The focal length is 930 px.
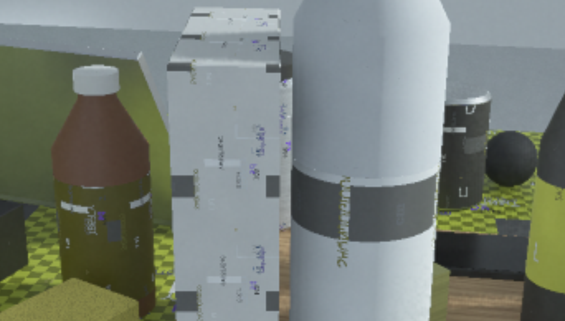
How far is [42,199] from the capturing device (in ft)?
2.865

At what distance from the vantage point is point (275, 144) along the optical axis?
49.4cm

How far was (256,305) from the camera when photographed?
1.723 feet

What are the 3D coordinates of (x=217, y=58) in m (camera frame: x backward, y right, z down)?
(-0.493, -0.034, -0.053)

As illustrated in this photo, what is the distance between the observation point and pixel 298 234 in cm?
54.5

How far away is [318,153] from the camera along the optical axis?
0.515 meters

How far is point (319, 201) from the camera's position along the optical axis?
0.523 meters

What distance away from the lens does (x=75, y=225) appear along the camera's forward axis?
0.647m

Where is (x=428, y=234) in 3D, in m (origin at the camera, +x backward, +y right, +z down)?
(-0.539, 0.085, 0.043)

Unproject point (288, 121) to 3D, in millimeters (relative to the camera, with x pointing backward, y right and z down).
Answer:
(-788, 5, -33)

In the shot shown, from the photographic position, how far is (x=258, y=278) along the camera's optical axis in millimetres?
520

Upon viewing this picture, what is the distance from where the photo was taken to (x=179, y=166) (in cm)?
49.8
